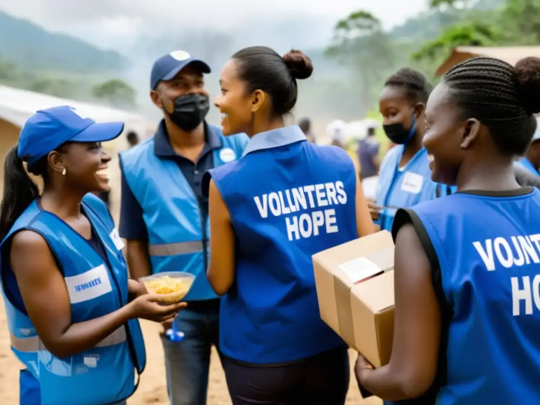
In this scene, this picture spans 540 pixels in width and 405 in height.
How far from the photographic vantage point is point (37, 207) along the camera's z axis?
1.83 m

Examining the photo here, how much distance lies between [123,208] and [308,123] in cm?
688

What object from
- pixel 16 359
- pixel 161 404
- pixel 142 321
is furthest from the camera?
pixel 142 321

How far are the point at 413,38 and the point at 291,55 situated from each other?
7870 cm

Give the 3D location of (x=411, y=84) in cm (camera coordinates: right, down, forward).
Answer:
(78, -66, 294)

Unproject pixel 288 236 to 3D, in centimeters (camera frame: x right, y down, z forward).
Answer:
(6, 11, 174)

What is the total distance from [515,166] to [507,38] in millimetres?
26660

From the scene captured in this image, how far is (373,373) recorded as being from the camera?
134 centimetres

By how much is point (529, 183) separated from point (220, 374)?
2908 mm

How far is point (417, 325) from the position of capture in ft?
3.81

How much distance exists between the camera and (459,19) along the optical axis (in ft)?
147

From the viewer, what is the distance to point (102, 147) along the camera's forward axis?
2.05m

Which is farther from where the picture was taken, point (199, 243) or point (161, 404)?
point (161, 404)

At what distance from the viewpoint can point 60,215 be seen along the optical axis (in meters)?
1.87

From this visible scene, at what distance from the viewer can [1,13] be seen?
77250 millimetres

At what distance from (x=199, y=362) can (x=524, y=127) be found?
1.76 metres

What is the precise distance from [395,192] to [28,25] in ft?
271

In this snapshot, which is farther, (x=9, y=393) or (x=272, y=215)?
(x=9, y=393)

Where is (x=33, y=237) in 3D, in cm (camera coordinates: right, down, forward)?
(-76, 11, 169)

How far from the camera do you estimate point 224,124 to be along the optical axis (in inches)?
74.8

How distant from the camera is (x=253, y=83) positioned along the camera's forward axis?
1.82 m

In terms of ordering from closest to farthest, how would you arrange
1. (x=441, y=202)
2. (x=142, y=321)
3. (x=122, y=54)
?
(x=441, y=202) < (x=142, y=321) < (x=122, y=54)

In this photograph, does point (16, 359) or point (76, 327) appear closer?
point (76, 327)
